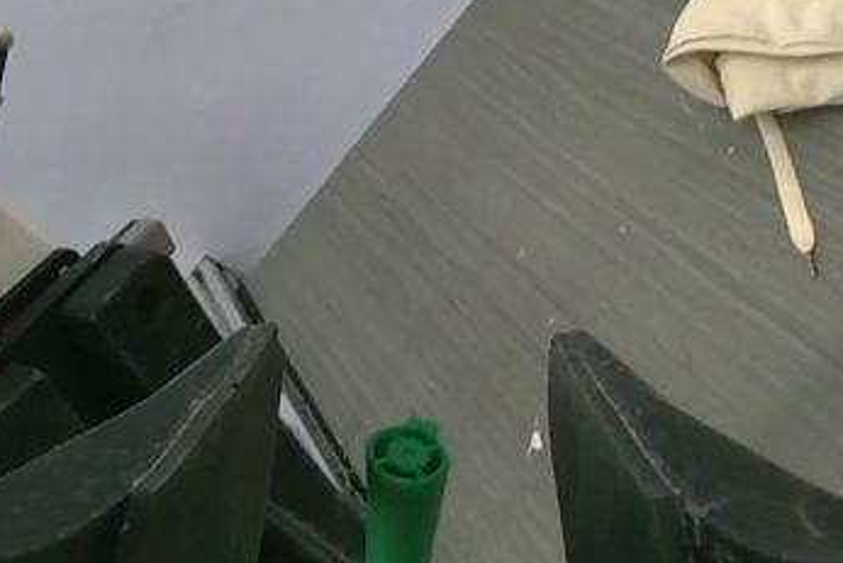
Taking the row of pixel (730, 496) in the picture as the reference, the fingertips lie above it.
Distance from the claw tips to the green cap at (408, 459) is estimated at 1.8 cm.
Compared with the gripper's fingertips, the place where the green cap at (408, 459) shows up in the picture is lower.
